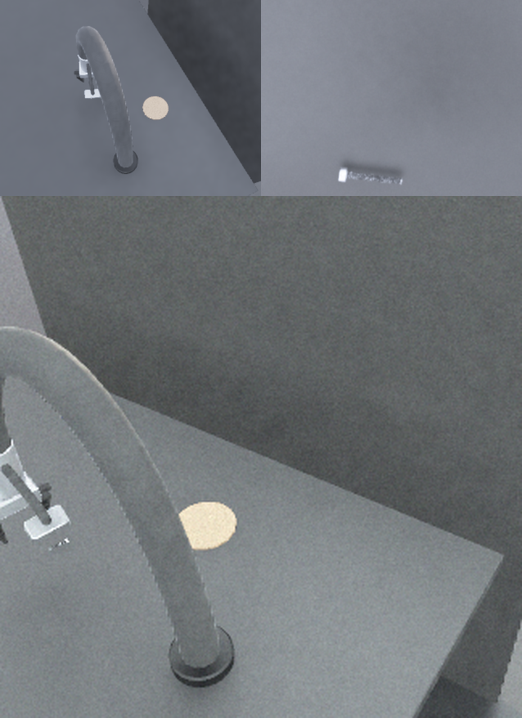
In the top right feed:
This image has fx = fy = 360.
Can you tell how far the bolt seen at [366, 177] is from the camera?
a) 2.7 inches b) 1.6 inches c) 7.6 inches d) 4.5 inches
c)
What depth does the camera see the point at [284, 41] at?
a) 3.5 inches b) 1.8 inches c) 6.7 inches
c)
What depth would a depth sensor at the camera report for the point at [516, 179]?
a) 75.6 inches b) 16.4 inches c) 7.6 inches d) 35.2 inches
c)
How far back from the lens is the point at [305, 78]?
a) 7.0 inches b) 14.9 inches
a)
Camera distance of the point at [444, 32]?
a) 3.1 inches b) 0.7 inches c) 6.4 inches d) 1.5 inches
c)
